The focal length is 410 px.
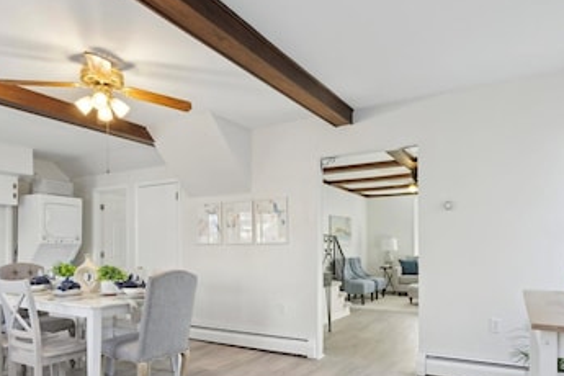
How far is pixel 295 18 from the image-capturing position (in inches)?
107

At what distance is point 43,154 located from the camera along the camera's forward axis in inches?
246

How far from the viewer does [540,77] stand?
359 centimetres

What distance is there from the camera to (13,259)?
599 centimetres

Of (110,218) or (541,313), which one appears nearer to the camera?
(541,313)

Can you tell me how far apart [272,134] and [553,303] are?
145 inches

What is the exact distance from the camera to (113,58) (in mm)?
3165

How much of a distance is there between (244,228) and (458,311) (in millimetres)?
2541

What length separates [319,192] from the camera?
4561 mm

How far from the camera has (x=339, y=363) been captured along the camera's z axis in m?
4.06

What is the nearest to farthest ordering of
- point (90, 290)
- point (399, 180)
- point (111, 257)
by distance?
point (90, 290) → point (111, 257) → point (399, 180)

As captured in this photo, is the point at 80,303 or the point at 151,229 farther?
the point at 151,229

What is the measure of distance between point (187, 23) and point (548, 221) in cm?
309

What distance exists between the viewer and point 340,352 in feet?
14.9

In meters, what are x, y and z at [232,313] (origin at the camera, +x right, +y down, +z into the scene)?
(-0.62, 1.58, 4.94)

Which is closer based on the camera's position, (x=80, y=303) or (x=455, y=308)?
(x=80, y=303)

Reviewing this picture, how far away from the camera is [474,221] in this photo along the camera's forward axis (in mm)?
3699

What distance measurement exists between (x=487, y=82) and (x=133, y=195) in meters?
4.97

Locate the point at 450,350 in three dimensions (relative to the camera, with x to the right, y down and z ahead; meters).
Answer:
(1.52, 1.49, 3.60)

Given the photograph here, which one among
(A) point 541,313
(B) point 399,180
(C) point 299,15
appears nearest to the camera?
(A) point 541,313

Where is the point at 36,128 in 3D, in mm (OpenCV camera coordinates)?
(-2915, -663, 4961)

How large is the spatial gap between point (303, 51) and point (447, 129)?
63.4 inches

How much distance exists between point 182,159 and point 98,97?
2.05 m
